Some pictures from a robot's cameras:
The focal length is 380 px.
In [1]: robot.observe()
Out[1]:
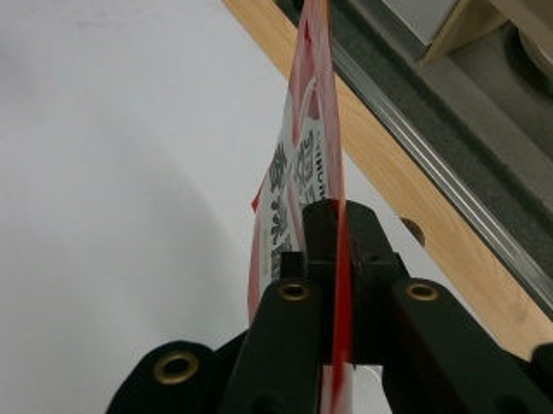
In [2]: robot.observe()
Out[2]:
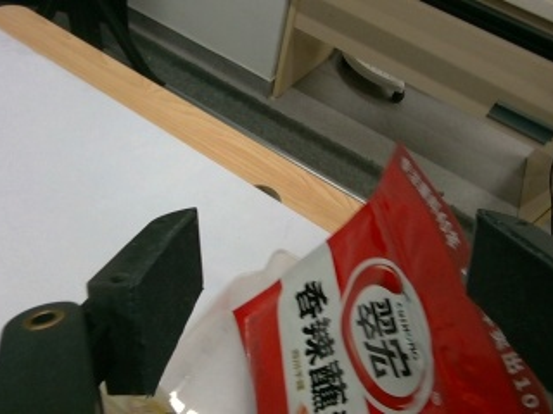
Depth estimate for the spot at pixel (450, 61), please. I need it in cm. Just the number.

117.7

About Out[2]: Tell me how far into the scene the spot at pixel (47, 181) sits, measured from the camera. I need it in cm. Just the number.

40.1

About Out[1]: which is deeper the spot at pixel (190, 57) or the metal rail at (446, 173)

metal rail at (446, 173)

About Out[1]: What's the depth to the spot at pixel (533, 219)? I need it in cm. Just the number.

120.9

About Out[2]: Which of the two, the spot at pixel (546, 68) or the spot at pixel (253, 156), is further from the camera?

spot at pixel (546, 68)

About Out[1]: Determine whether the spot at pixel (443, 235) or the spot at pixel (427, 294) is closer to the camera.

spot at pixel (427, 294)

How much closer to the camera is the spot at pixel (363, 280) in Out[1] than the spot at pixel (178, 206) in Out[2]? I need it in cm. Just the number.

33.6

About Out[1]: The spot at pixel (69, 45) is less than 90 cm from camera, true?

yes

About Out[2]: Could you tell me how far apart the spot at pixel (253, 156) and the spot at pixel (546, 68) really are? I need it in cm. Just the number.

102.0

